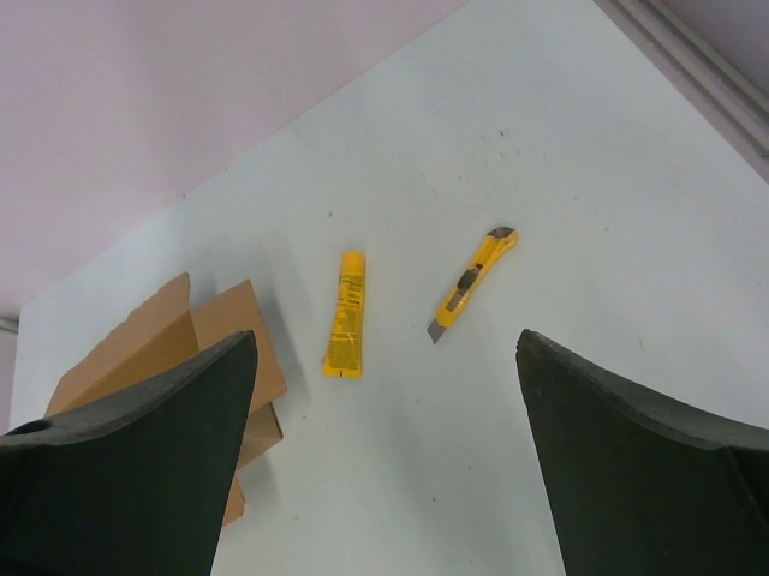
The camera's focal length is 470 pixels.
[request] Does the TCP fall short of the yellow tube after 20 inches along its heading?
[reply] no
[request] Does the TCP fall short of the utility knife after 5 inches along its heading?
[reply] yes
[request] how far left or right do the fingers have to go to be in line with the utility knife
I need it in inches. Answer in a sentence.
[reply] Seen from the wrist camera, the utility knife is offset from the fingertips by 3.5 inches right.
